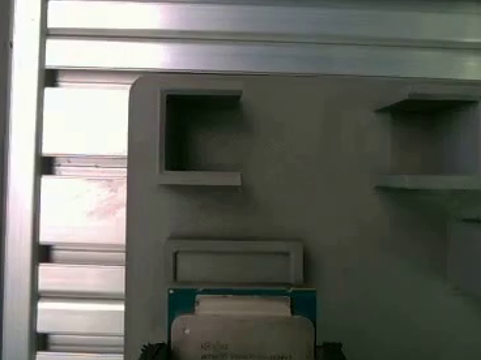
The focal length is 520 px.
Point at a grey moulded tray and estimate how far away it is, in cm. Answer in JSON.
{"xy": [442, 138], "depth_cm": 21.9}
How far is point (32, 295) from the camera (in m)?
0.234
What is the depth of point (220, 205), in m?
0.227
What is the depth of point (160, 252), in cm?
22.6
